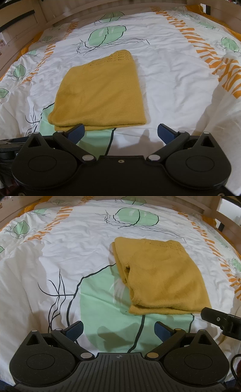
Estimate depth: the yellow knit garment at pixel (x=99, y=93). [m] Approx. 0.222 m.
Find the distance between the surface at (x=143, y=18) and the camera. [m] Approx. 0.569 m.
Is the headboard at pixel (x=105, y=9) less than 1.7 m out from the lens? Yes.
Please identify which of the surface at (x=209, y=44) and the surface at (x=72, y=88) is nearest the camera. The surface at (x=72, y=88).
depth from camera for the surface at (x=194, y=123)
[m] Approx. 0.162 m.
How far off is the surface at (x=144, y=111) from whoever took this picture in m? Approx. 0.196 m.
